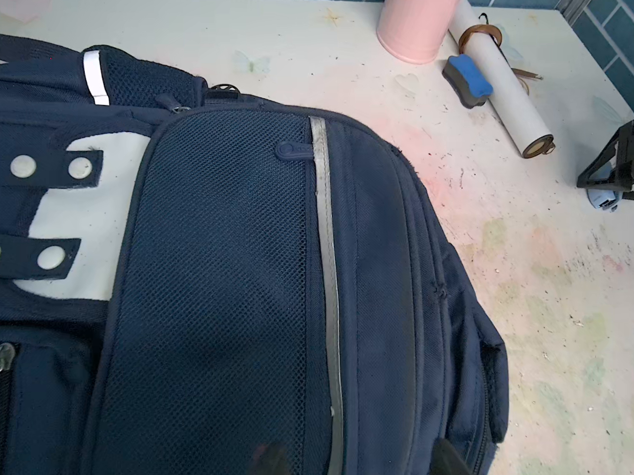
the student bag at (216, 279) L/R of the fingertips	left
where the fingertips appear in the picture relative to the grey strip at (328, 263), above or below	below
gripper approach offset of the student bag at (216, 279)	9.8 centimeters
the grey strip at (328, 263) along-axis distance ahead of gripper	11.0 centimeters
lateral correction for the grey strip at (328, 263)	left
